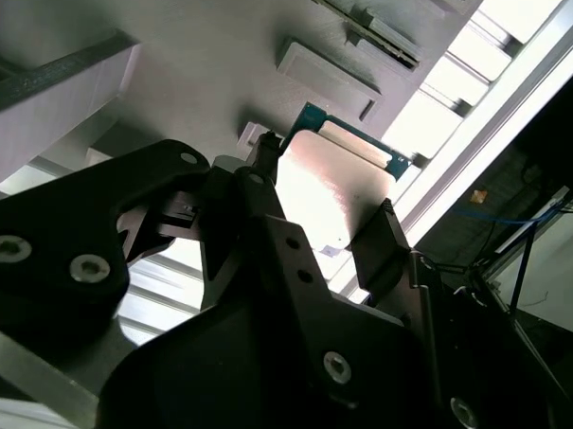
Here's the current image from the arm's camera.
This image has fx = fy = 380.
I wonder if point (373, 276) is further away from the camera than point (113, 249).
Yes
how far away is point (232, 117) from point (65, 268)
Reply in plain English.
The estimated distance from point (232, 117) to point (65, 268) is 6.4 in.
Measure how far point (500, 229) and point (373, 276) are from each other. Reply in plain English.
The Euclidean distance from point (500, 229) to point (373, 276) measures 52.0 in.
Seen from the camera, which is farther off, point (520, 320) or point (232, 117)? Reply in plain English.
Of point (520, 320) and point (232, 117), the one sitting further away is point (520, 320).
